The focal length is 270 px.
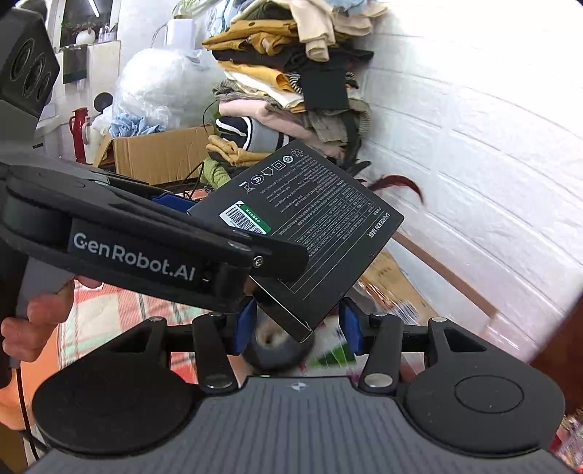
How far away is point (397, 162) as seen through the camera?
0.475 metres

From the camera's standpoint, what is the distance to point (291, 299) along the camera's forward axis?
0.458 ft

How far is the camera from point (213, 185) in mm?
535

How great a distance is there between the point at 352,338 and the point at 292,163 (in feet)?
0.374

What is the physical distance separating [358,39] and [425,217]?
0.387m

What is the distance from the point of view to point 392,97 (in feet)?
1.441

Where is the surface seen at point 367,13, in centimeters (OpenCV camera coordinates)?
(12.1, -39.6, 35.4)

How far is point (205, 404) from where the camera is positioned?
48 millimetres

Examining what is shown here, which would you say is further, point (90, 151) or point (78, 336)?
point (90, 151)

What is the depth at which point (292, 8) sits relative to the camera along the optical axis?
31.5 cm

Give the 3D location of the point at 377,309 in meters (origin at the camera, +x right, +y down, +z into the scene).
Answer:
(0.083, 0.078, 0.274)

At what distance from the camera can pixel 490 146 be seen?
0.317m

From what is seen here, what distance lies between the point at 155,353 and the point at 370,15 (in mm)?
550

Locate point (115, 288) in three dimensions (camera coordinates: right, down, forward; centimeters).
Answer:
(-30.4, 8.8, 37.0)

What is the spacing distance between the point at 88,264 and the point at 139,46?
1883mm

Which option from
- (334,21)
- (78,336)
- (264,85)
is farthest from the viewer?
(264,85)

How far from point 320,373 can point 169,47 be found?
984 mm

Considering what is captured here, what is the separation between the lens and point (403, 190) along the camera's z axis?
18.91 inches

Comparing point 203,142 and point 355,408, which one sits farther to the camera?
point 203,142

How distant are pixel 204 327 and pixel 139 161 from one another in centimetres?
77.7

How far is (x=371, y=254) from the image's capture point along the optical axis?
15.3cm

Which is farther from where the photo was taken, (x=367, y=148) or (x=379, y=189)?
(x=367, y=148)

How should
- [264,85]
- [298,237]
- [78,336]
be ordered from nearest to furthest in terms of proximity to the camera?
[298,237] → [78,336] → [264,85]
